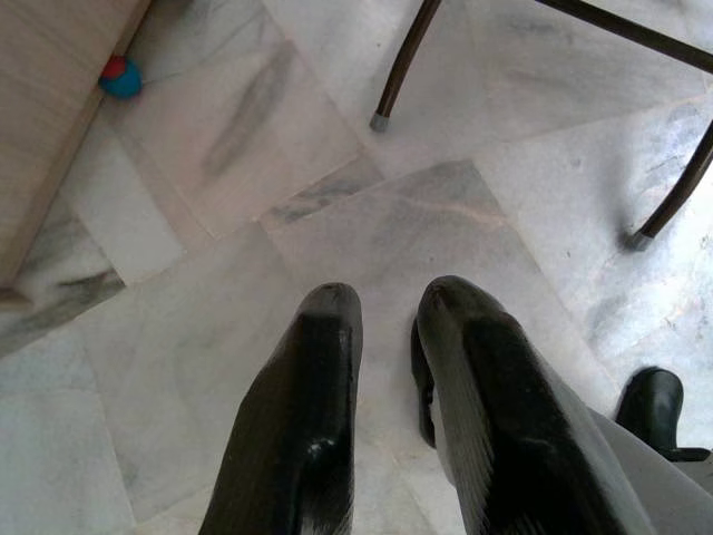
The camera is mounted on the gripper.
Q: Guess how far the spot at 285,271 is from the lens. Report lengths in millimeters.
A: 696 mm
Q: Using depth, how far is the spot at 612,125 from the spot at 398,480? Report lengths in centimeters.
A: 61.1 cm
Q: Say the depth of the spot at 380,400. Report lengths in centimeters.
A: 66.2 cm
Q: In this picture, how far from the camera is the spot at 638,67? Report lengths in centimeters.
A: 67.9 cm
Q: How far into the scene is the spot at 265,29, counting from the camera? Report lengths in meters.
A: 0.738 m
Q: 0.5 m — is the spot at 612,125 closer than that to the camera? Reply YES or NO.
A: NO
